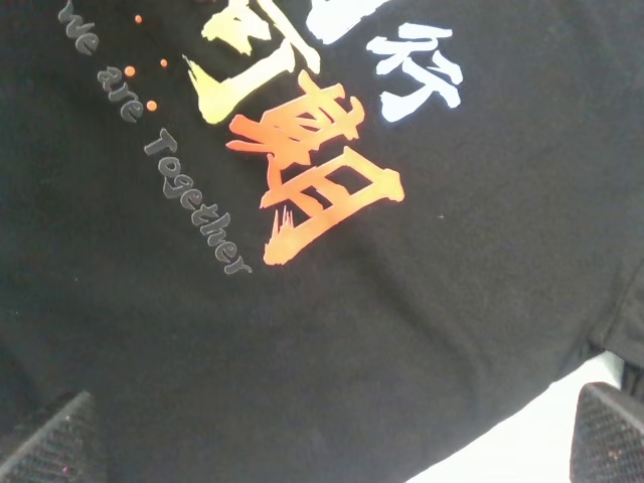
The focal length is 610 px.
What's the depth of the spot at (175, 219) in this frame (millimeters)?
254 mm
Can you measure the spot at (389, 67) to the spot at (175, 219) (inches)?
4.4 in
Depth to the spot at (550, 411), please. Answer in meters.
0.285 m
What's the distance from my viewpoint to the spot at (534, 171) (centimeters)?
27.4 cm
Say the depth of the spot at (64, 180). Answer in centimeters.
24.8 cm
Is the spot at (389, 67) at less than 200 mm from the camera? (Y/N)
N
